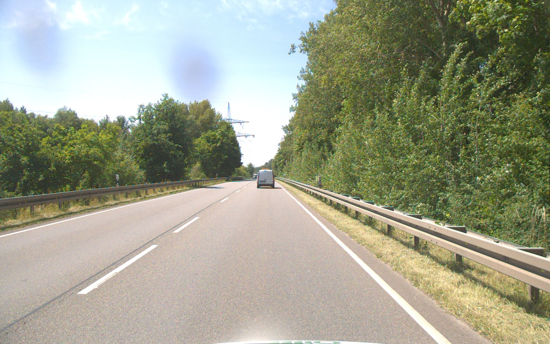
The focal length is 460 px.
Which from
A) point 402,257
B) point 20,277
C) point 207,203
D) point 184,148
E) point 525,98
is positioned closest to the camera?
point 20,277

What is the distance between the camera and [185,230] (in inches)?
470

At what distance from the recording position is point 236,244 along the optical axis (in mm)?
9772

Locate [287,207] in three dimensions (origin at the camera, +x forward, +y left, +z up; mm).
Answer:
(20162, -328, -1592)

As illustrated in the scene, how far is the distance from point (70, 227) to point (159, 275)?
6.73 metres

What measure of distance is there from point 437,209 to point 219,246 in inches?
252

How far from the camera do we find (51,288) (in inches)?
236

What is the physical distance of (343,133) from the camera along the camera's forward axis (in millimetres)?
31950

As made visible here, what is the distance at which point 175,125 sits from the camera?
46610 millimetres

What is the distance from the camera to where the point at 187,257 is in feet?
26.9

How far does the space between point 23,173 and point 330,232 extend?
55.6 ft

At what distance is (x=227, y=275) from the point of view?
692 centimetres

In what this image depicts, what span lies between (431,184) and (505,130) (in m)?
2.55

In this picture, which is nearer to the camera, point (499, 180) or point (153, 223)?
point (499, 180)

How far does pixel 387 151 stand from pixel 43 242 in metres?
11.0

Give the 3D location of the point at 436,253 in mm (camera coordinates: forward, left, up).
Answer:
(7965, -2714, -1385)

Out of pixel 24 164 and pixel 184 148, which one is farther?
pixel 184 148

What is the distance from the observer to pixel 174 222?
13.9 m

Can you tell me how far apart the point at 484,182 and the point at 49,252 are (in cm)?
947

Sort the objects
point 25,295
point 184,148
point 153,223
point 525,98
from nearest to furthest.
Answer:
point 25,295, point 525,98, point 153,223, point 184,148

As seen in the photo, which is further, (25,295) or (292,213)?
(292,213)

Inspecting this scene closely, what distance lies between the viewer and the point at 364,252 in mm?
8785

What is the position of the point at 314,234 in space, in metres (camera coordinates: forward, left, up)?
(11.43, -0.87, -1.54)
